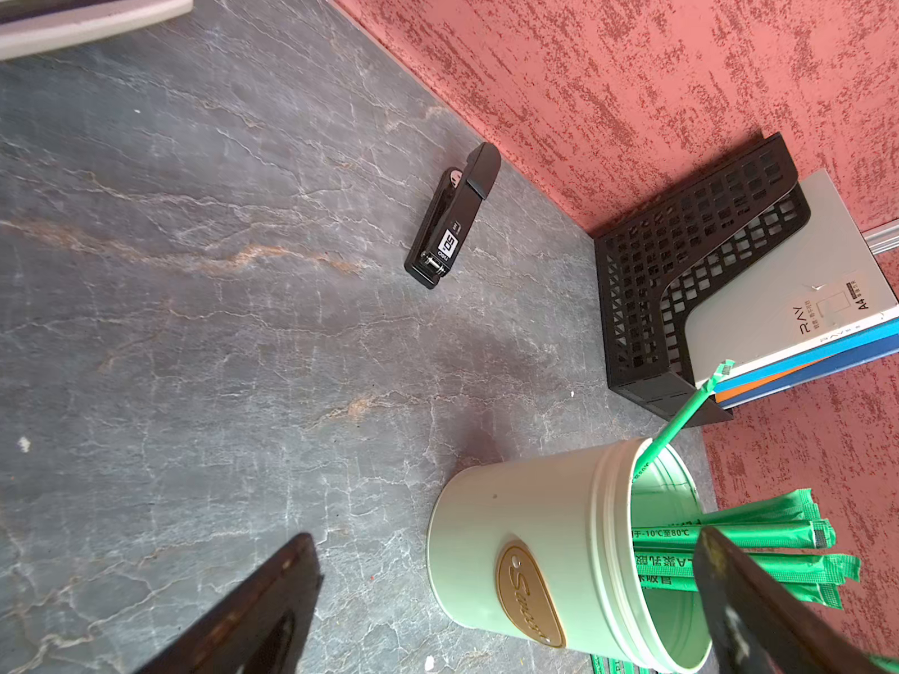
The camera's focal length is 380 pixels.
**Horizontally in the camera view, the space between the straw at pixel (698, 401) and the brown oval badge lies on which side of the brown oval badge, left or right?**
right

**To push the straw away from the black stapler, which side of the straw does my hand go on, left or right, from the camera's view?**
left

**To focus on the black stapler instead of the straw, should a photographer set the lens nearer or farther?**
farther

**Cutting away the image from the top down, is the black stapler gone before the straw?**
yes

